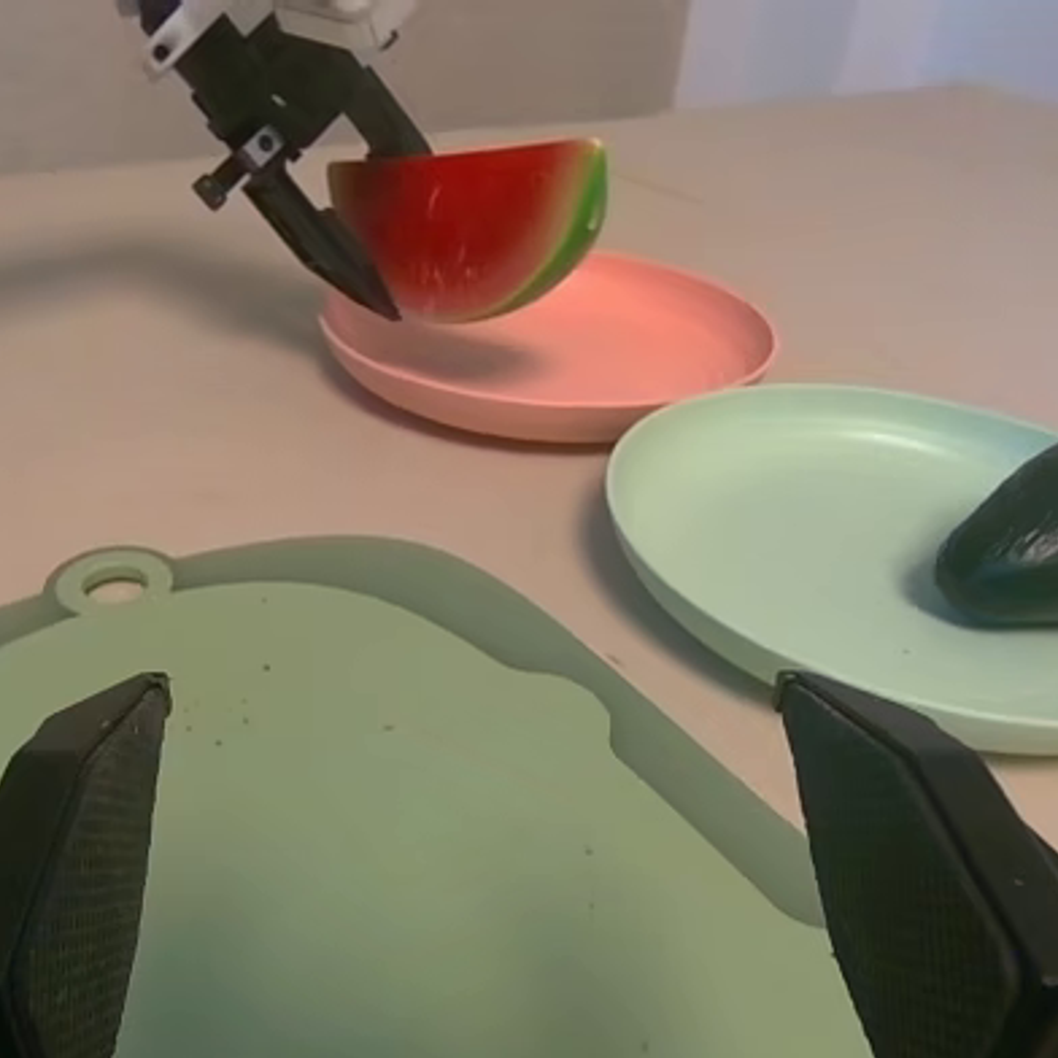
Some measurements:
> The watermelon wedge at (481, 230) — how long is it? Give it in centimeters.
Approximately 8.3 centimeters
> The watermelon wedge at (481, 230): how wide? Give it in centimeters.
Approximately 5.4 centimeters
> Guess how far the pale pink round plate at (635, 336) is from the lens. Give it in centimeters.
Approximately 45.2 centimeters
